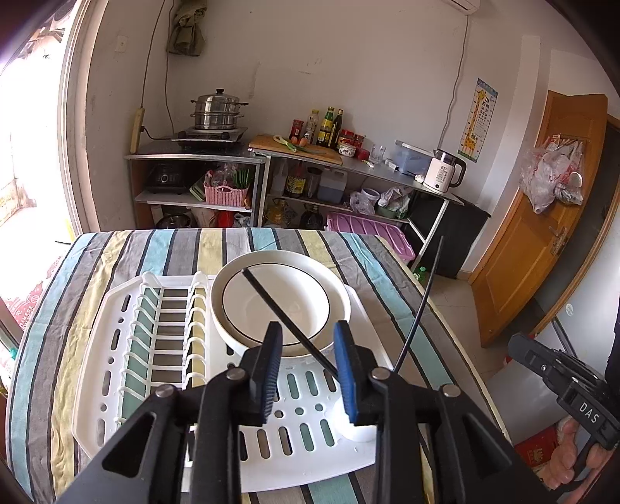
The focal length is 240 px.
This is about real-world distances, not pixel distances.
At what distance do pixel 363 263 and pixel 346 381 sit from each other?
41.0cm

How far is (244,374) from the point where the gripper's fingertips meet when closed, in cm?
5.6

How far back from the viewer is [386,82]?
1.086m

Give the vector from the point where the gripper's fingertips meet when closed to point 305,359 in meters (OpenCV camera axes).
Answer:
(-0.001, 0.050, 0.076)

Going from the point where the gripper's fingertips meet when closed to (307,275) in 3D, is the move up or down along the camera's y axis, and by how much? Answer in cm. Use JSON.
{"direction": "up", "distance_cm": 2.4}

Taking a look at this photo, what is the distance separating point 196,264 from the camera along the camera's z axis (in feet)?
1.204

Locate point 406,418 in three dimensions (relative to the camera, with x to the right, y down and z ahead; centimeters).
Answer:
(2.9, 4.4, 5.5)

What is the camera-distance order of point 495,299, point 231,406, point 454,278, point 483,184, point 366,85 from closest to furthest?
1. point 231,406
2. point 366,85
3. point 495,299
4. point 483,184
5. point 454,278

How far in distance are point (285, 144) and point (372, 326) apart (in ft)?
3.221

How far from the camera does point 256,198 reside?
1.102 metres

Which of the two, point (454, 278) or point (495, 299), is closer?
point (495, 299)

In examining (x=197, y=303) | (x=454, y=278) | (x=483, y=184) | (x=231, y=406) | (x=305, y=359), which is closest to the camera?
(x=231, y=406)

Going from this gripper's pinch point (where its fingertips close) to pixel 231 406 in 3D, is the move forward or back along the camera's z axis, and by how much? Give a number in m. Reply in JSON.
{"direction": "back", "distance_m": 0.067}

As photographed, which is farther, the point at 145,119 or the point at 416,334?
the point at 145,119

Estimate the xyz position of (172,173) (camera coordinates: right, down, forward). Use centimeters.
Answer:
(-71.0, -49.5, 105.1)

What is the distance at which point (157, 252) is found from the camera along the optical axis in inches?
14.33

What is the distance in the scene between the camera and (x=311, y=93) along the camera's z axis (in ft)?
3.736

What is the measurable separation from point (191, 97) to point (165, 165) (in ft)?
1.675

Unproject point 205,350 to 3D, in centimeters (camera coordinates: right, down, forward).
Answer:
(-11.7, 9.7, 24.7)

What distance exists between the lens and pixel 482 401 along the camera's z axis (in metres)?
0.256

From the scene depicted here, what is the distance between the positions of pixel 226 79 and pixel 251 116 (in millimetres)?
304

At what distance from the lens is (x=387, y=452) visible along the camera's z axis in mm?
44

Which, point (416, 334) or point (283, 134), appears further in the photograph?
point (283, 134)

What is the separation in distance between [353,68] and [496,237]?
1.695 metres

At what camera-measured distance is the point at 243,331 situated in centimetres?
21.5

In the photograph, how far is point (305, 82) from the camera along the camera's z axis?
3.596 ft

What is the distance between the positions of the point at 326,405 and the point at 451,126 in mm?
1823
